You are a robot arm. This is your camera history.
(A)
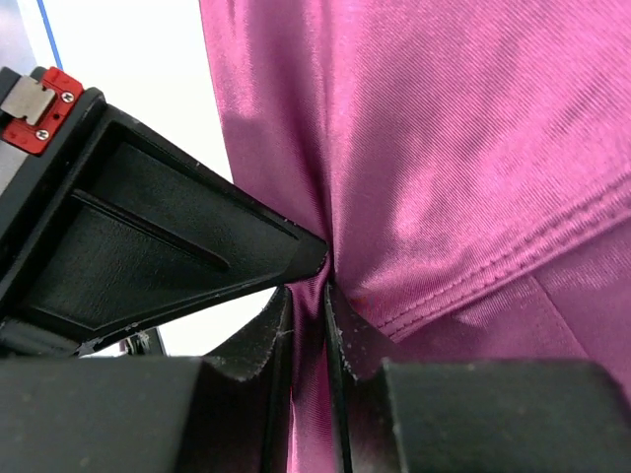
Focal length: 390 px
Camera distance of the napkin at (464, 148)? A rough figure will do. 11 centimeters.
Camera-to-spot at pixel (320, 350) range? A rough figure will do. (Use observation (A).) 14 centimeters.
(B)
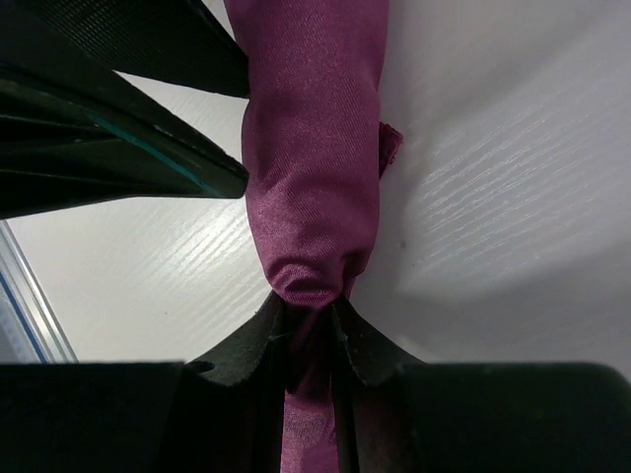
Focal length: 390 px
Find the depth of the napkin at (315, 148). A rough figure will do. 10 centimeters.
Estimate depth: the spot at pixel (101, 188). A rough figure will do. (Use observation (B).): 9 centimeters.
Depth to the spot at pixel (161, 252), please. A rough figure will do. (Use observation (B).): 21 centimeters.
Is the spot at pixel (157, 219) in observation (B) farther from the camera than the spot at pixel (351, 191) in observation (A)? Yes.
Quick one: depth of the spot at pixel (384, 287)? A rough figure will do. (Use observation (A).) 13 centimeters.
